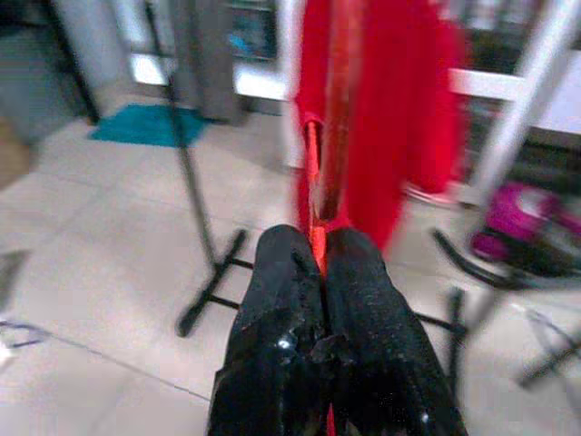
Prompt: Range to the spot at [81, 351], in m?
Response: 0.87m.

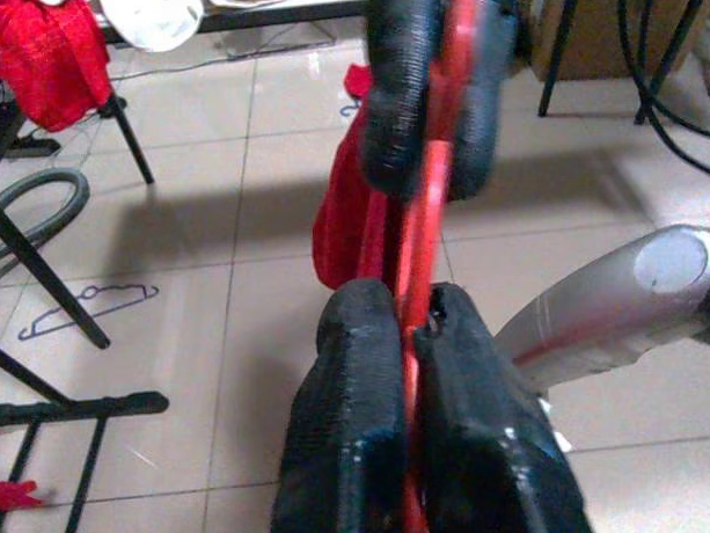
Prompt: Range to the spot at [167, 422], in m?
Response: 0.93m.

